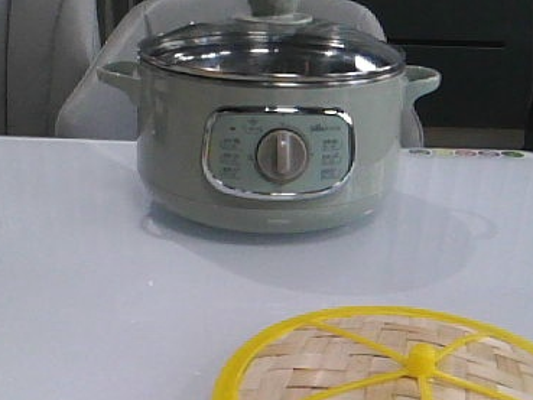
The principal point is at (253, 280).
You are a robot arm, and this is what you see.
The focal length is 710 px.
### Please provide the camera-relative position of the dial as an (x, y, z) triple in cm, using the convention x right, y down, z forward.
2.2, -9.6, 55.1

